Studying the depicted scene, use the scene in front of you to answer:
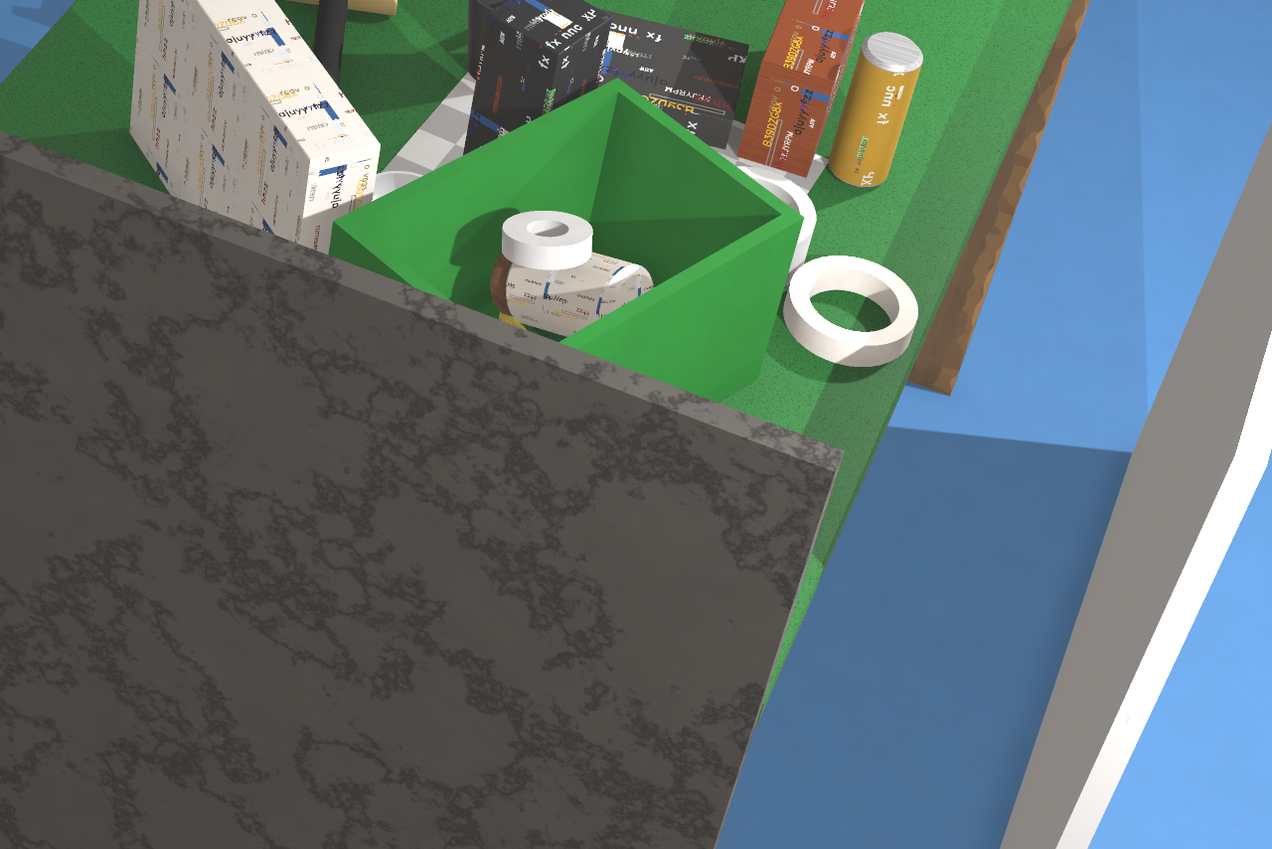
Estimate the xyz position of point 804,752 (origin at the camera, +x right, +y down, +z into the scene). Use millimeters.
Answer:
(171, 332, 2972)

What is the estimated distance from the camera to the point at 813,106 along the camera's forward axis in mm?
2473

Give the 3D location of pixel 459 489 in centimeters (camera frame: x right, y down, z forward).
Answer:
(-10.9, 4.0, 181.5)

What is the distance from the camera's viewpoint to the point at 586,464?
1.76m

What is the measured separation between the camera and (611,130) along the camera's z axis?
7.581 feet

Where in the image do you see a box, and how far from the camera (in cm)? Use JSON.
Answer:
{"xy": [799, 83], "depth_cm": 246.1}

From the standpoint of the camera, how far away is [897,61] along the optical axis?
244.1 centimetres

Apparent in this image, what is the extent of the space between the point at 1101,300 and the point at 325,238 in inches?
63.29

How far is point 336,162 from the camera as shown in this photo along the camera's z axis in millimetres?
2120

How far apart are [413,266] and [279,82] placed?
17.3 cm

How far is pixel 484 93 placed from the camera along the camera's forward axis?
229.9 cm

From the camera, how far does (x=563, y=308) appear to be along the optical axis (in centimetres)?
219.4

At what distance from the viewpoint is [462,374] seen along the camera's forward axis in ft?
5.75

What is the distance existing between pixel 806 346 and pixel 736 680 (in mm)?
579

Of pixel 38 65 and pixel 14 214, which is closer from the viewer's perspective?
pixel 14 214

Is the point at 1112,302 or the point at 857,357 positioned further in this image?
the point at 1112,302

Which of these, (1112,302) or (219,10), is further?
(1112,302)

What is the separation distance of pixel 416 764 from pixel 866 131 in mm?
763
